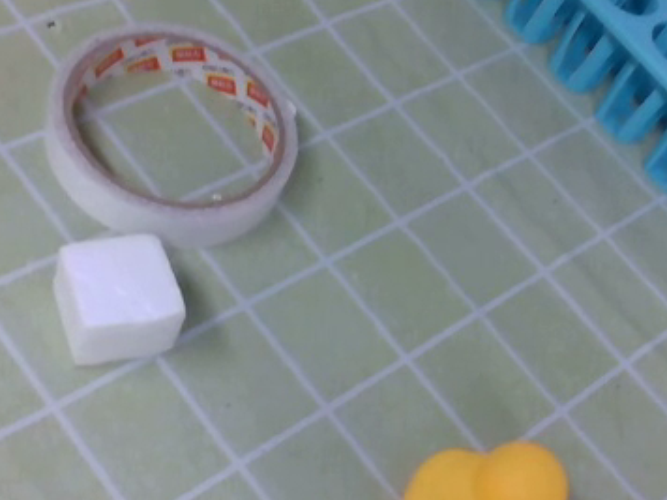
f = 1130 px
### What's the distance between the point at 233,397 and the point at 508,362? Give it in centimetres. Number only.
11.3

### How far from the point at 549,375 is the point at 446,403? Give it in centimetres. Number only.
4.9

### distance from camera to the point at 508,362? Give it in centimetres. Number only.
43.6

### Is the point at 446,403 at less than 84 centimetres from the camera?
yes

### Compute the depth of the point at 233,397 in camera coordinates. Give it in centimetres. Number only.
38.7

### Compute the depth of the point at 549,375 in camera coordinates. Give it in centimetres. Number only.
43.9

